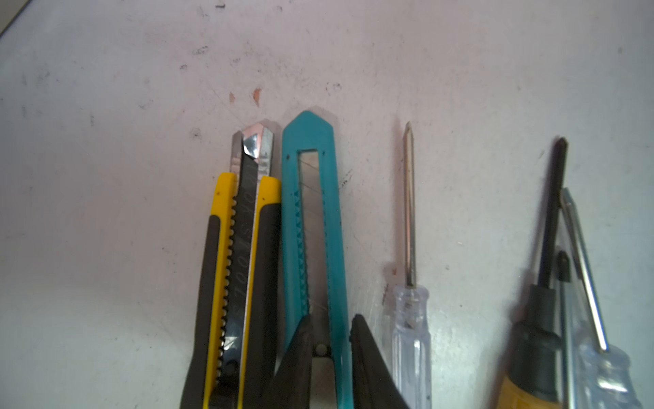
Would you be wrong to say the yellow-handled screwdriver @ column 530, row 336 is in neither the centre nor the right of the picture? yes
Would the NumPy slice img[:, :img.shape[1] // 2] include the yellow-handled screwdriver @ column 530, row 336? no
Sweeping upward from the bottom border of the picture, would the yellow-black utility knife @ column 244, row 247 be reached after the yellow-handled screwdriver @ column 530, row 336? yes
